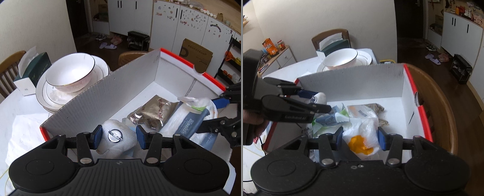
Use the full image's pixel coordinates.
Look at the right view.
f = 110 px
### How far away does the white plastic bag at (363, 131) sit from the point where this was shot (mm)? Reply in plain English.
The range from the camera to the white plastic bag at (363, 131) is 121 millimeters.

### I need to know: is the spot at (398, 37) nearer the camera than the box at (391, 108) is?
nope

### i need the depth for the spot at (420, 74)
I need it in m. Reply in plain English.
Seen from the camera, the spot at (420, 74) lies at a depth of 0.308 meters.

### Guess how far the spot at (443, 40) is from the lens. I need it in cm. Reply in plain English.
The spot at (443, 40) appears at a camera distance of 151.0 centimeters.

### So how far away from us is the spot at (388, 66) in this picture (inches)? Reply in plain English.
In this image, the depth of the spot at (388, 66) is roughly 9.1 inches.

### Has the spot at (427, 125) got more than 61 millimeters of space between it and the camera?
yep

